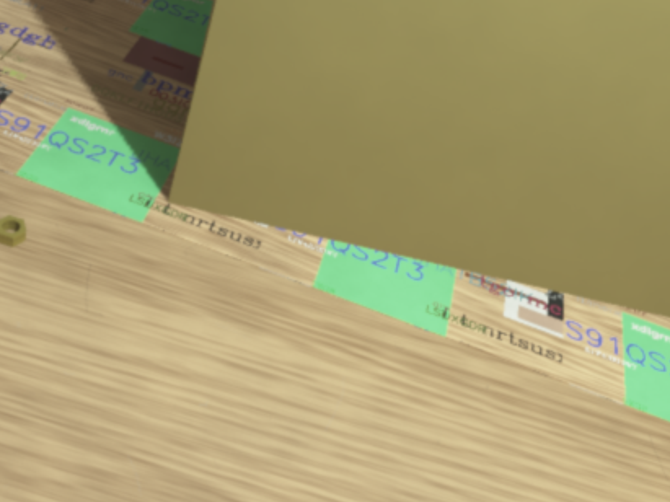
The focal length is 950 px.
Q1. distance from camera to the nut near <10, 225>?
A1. Around 43.0 cm

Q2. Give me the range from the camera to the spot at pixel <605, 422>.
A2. Around 46.0 cm

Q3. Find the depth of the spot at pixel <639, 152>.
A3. Around 44.8 cm

